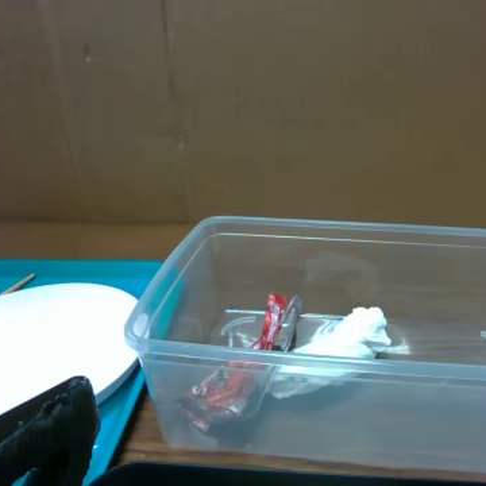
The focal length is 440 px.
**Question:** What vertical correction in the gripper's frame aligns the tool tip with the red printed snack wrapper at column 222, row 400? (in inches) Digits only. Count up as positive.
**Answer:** -5.2

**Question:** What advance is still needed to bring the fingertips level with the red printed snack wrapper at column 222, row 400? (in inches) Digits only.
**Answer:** 5.3

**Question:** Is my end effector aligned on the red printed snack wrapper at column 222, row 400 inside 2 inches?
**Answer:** no

